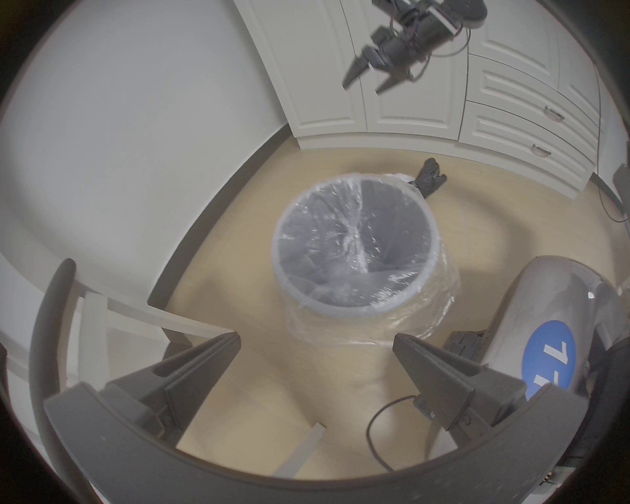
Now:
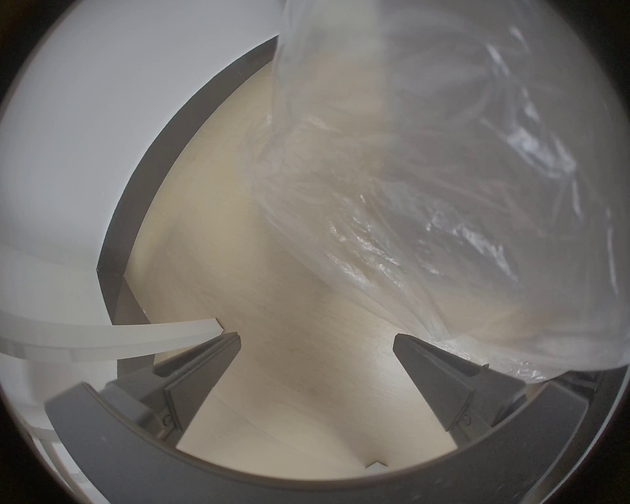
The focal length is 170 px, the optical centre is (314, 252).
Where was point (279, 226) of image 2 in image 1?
[269, 283]
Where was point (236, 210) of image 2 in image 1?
[248, 274]
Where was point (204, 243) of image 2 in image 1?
[230, 291]
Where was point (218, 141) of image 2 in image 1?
[236, 228]
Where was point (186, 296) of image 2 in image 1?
[217, 319]
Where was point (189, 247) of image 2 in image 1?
[220, 293]
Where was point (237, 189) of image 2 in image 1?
[248, 262]
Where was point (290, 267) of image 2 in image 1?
[273, 303]
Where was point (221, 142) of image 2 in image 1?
[238, 230]
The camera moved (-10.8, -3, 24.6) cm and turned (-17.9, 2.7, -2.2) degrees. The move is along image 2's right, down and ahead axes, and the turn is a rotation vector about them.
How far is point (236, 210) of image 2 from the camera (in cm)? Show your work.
Match in image 1: (248, 274)
Lens distortion: small
With the camera's turn undone = (248, 274) rotated by (17.9, -2.7, 2.2) degrees = (238, 217)
Parallax in y = 217 - 210 = 7 px, too small to triangulate
Estimated depth ≈ 27.1 cm
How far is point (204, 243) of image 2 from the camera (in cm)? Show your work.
Match in image 1: (230, 291)
Lens distortion: too large to triangulate
Estimated depth ≈ 27.1 cm
